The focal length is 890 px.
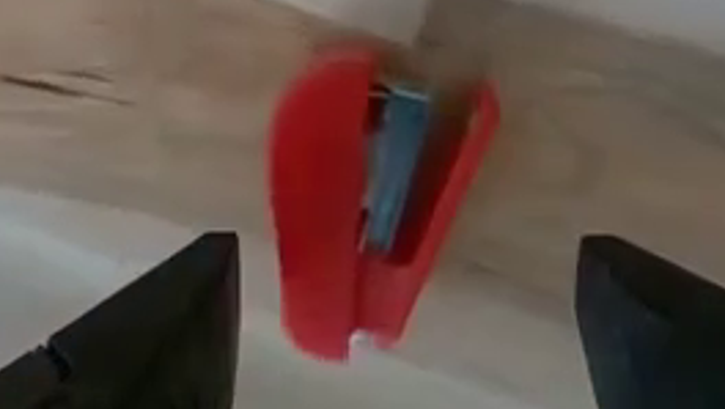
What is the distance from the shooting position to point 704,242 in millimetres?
123

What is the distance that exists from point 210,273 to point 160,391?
0.085ft

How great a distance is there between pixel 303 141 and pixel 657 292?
1.73 inches

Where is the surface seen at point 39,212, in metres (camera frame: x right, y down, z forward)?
(-0.048, 0.001, 0.133)

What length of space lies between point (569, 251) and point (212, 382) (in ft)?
0.218

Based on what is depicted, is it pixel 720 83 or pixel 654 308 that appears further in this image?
pixel 720 83

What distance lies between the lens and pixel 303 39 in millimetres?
120

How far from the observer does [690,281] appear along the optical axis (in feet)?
0.293

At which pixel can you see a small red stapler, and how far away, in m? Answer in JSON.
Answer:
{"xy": [374, 196], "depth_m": 0.110}

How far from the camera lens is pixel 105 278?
13.5 cm

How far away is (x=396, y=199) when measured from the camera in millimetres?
110

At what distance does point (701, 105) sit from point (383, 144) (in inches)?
1.71

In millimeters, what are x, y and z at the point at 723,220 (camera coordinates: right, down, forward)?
(49, 2, 122)

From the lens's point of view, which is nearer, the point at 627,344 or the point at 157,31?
the point at 627,344

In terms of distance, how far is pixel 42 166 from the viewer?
0.427ft

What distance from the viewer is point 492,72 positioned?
119 millimetres

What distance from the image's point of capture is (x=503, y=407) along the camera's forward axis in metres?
0.134

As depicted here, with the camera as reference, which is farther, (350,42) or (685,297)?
(350,42)
